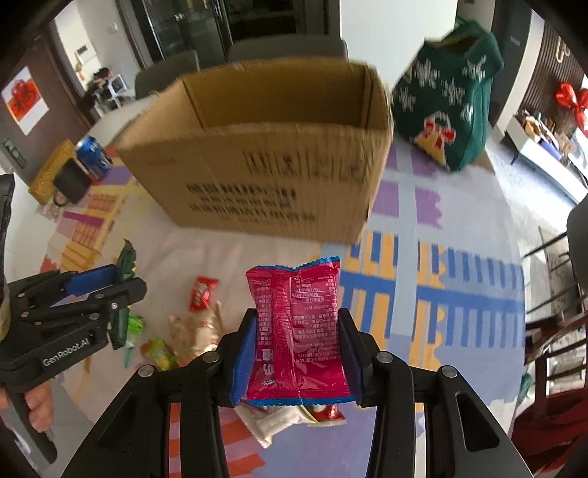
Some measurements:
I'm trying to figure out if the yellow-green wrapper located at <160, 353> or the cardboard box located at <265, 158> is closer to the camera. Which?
cardboard box
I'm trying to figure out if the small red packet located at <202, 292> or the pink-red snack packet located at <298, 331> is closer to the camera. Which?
pink-red snack packet
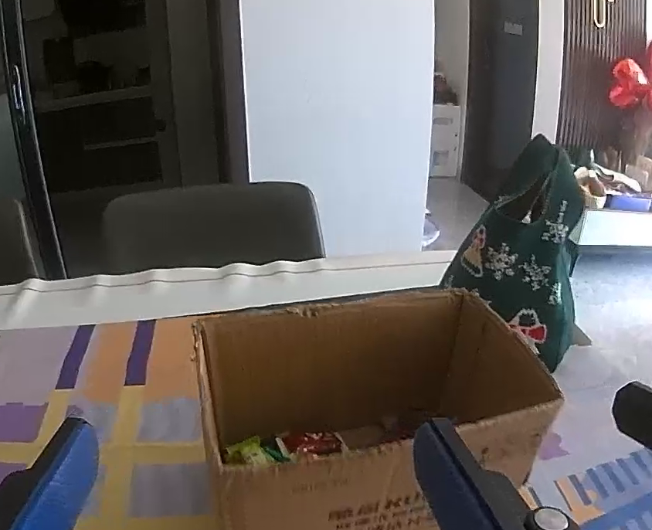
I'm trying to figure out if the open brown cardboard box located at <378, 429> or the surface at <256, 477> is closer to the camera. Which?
surface at <256, 477>
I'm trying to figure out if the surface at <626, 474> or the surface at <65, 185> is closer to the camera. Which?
surface at <626, 474>
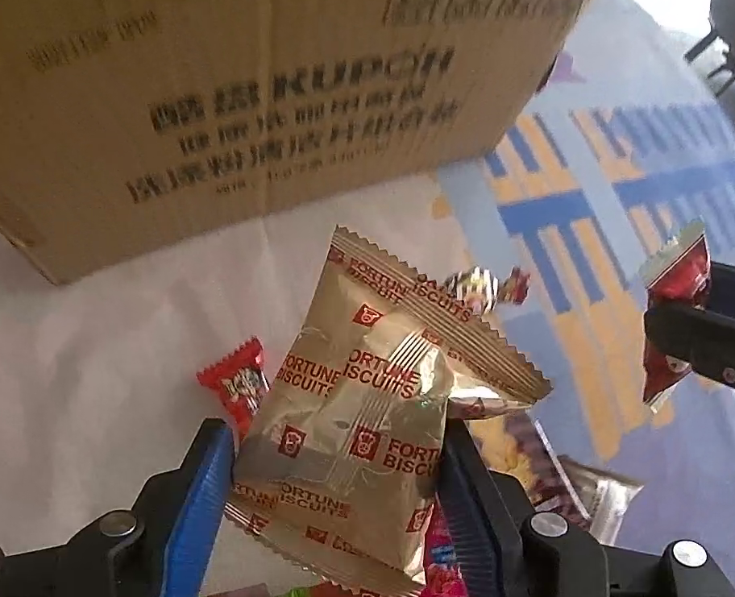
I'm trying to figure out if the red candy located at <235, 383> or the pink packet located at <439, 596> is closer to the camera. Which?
pink packet
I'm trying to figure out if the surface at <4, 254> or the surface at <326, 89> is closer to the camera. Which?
surface at <326, 89>
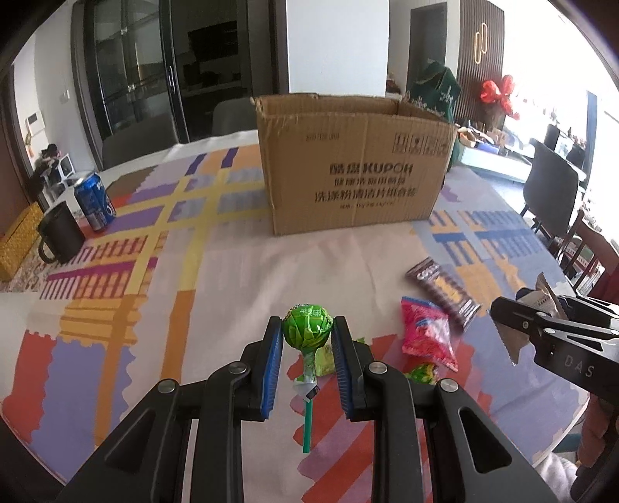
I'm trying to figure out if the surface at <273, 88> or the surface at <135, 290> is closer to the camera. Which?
surface at <135, 290>
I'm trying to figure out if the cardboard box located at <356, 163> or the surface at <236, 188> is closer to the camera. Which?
cardboard box located at <356, 163>
